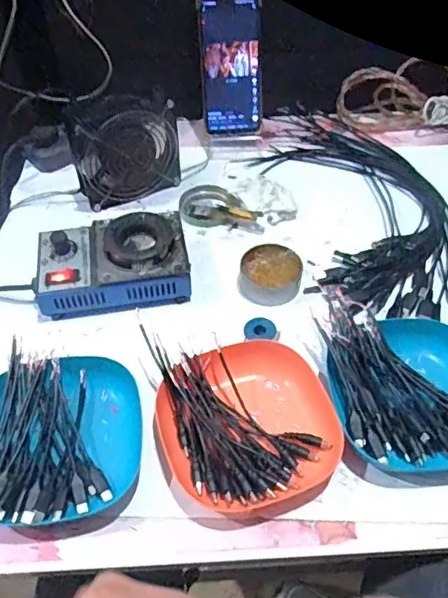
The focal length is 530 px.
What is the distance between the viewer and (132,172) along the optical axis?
628 millimetres

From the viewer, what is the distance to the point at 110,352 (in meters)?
0.503

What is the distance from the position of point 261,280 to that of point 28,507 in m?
0.294

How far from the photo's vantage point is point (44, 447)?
1.397 feet

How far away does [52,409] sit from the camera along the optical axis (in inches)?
17.58

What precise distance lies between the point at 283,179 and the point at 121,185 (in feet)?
0.654

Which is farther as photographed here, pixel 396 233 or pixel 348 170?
pixel 348 170

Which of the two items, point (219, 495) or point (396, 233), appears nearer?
point (219, 495)

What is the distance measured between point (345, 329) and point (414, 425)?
0.324 feet

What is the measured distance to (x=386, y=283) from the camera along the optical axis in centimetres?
54.5

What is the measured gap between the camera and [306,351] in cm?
50.3

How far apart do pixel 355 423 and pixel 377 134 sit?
449mm

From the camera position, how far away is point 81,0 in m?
0.633

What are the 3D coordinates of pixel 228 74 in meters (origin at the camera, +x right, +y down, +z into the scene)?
(0.005, -0.284, 0.671)

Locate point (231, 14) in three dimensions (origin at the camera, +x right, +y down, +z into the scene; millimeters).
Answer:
(9, -344, 643)

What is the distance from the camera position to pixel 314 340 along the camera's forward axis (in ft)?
1.684

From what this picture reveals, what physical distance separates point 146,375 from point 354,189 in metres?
0.341

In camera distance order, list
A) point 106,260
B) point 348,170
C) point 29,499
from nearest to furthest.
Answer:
1. point 29,499
2. point 106,260
3. point 348,170

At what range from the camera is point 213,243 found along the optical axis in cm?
60.0

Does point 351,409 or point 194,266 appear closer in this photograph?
point 351,409

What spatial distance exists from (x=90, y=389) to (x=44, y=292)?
4.25 inches

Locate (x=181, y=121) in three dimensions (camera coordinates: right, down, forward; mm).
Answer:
(-61, -255, 761)

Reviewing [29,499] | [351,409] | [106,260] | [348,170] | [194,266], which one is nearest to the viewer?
[29,499]
